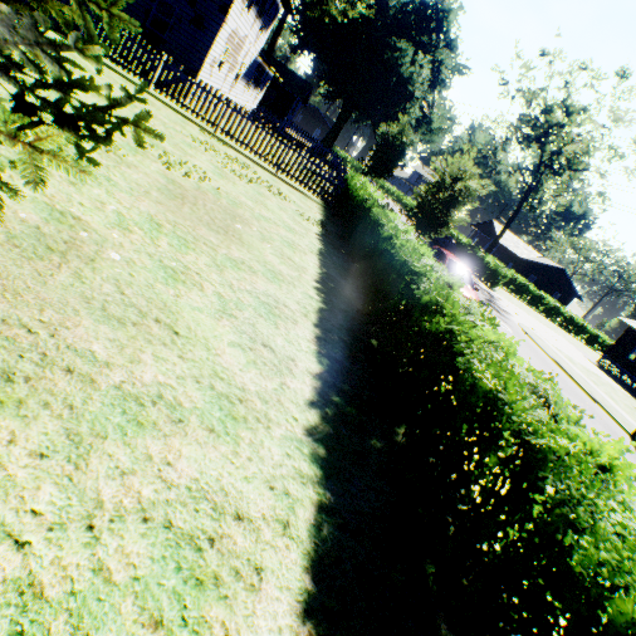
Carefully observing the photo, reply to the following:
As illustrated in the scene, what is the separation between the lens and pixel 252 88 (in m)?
32.6

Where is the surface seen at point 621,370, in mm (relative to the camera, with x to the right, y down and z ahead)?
(27499, 4685, 34891)

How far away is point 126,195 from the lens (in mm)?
6823

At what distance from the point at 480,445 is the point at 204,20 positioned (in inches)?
918

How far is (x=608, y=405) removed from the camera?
17.9 m

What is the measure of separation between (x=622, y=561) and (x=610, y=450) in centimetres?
137

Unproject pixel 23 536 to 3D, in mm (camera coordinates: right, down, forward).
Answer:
(-1579, 1165, 2384)

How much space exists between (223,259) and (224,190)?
4550 millimetres

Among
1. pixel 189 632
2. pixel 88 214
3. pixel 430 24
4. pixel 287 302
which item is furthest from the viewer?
pixel 430 24

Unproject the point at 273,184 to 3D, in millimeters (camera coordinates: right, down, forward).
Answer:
(-1735, -5325, 15731)

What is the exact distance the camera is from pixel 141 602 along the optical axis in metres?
2.43

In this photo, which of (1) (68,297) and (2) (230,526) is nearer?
(2) (230,526)

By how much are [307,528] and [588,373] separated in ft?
90.8

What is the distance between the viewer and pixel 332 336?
6.88 metres

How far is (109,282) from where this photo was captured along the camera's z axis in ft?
15.2

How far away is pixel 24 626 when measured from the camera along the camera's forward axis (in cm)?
211

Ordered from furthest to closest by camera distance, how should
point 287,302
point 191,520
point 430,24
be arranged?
point 430,24
point 287,302
point 191,520

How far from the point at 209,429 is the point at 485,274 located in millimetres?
38300

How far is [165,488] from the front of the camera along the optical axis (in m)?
3.04

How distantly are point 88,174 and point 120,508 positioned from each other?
2327 millimetres

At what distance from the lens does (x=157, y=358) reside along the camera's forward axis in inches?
160

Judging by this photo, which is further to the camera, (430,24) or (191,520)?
(430,24)

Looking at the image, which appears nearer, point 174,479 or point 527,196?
point 174,479
